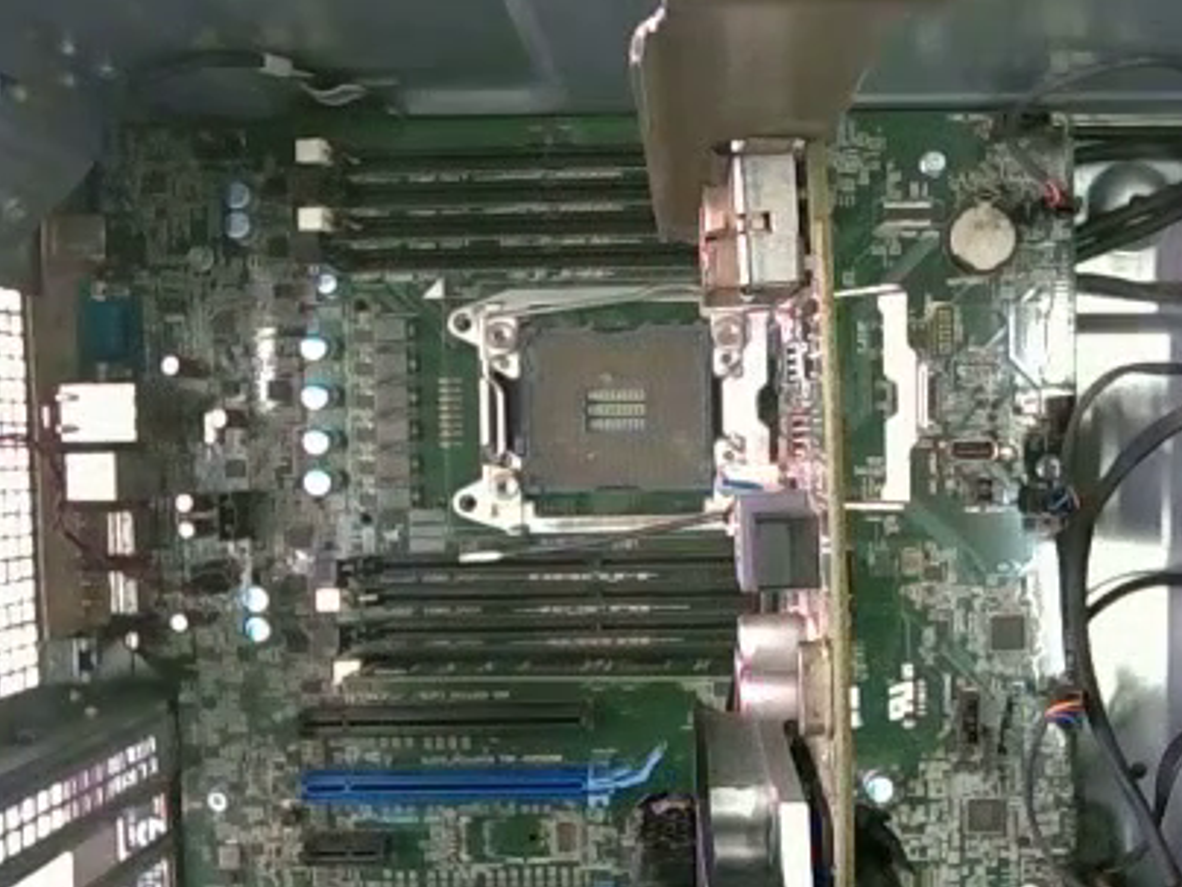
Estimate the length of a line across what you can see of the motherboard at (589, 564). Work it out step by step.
Actual size ≈ 28.2 cm
Edges: (130, 564), (1043, 564)
Size in the image = 1043 - 130 = 913 px
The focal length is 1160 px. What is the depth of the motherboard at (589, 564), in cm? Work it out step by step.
Distance = focal length × actual size / size in the image = 1160 × 28.2 / 913 = 35.8 cm
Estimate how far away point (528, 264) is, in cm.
35.5
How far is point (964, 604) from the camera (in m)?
0.361
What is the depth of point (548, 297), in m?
0.356
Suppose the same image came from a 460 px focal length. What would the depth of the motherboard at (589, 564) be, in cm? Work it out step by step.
Distance = focal length × actual size / size in the image = 460 × 28.2 / 913 = 14.2 cm
